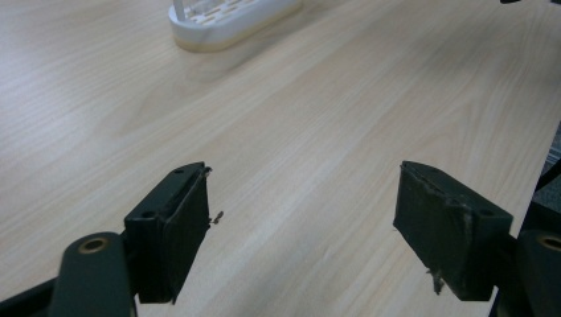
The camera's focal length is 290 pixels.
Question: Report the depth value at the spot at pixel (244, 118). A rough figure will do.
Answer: Approx. 22 centimeters

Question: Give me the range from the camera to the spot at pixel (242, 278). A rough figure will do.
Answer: Approx. 15 centimeters

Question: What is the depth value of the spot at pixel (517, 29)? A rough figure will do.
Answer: Approx. 32 centimeters

